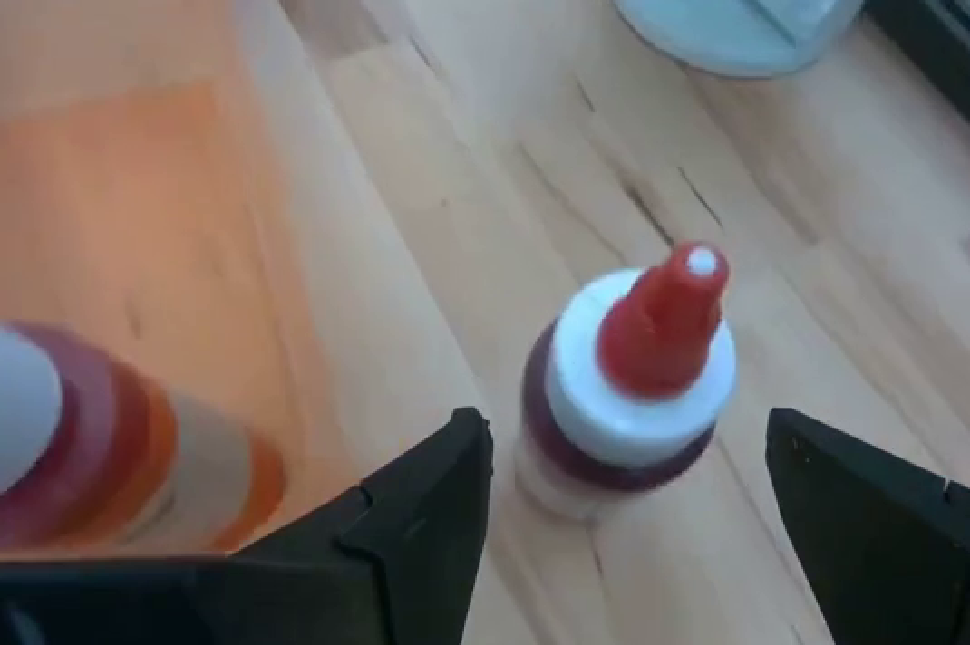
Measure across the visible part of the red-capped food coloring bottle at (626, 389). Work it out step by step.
True size ≈ 3.8 cm
Endpoints: (626, 270), (626, 495)
Size in pixels = 495 − 270 = 225 px
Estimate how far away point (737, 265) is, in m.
0.206
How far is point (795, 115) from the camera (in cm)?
23.5
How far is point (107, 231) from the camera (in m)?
0.185
